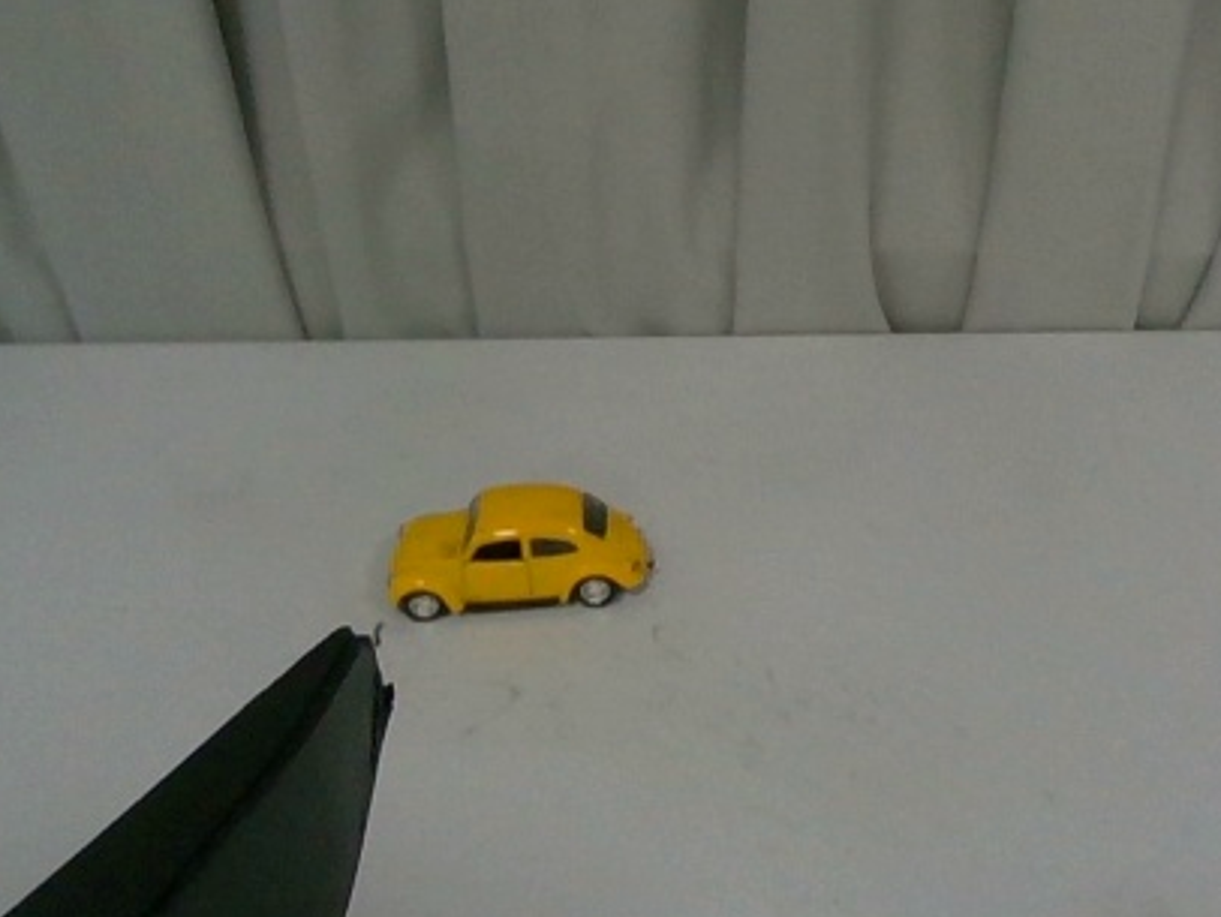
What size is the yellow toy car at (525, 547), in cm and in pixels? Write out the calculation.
True size ~ 9.6 cm
Edges: (392, 559), (640, 538)
Apparent size = sqrt((640 - 392)**2 + (559 - 538)**2) = 249 px
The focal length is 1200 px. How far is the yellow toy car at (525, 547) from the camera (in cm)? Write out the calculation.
Depth = focal length * true size / apparent size = 1200 * 9.6 / 249 = 46.3 cm
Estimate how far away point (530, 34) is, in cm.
51.9
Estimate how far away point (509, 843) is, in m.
0.39
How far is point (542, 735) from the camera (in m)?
0.43
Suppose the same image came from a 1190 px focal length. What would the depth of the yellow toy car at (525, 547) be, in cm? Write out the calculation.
Depth = focal length * true size / apparent size = 1190 * 9.6 / 249 = 45.9 cm
